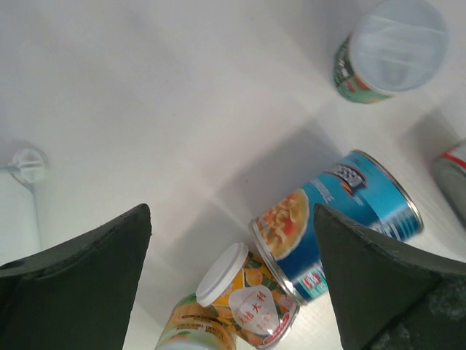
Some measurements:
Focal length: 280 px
If the photo were cut vertically halfway between the light blue lid @ (398,44) and the can @ (240,291), would the light blue lid @ (398,44) be on the left or right piece?
A) left
B) right
B) right
Splitting the image down the middle, would the right piece hold more or less of the light blue lid @ (398,44) than the left piece?
A) more
B) less
A) more
Suppose you tipped the photo onto its side so its top edge faced right. Which of the light blue lid @ (398,44) or the can @ (240,291) would sit nearer the right edge?
A) the can
B) the light blue lid
B) the light blue lid
With y measured upward from the image's bottom edge, is the y of the light blue lid @ (398,44) greater than the y of the can @ (240,291)?
A) yes
B) no
A) yes
